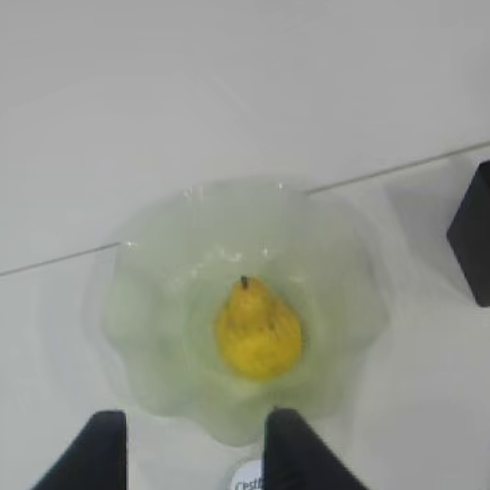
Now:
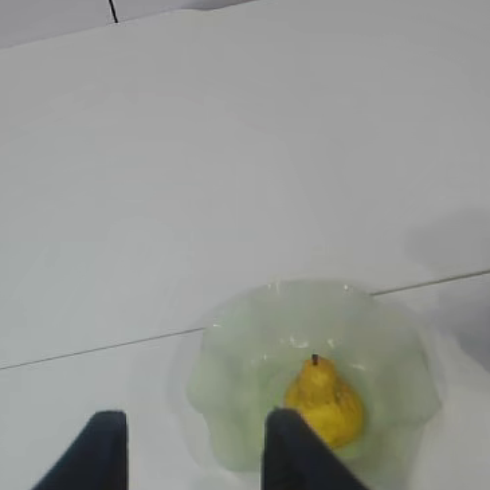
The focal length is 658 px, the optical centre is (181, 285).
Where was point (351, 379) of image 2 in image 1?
[288, 294]
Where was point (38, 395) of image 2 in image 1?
out of view
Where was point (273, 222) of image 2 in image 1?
[197, 110]
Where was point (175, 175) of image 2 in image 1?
[80, 56]
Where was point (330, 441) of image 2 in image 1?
[265, 371]
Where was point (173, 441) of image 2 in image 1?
[92, 377]
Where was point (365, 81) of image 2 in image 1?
out of view
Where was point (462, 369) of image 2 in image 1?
[411, 275]
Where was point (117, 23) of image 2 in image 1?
out of view
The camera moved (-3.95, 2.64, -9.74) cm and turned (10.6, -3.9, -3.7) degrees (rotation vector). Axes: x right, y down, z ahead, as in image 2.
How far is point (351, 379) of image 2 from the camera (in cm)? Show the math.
In image 1: (288, 294)
Lens distortion: small
With the camera's turn undone = (288, 294) rotated by (-10.6, 3.9, 3.7) degrees = (333, 427)
Parallax in y = 427 - 379 = 48 px
Pixels from centre = 427 - 285 = 142 px
Depth = (focal length * move down - pixels from centre * move ahead) / parallax = (658 * 2.64 - 142 * (-9.74)) / 48 = (1737.12 - (-1383.08)) / 48 = 3120.2 / 48 = 65.0 cm
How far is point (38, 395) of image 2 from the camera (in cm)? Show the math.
In image 1: out of view, so can't triangulate
Depth by eye ~ 70.0 cm
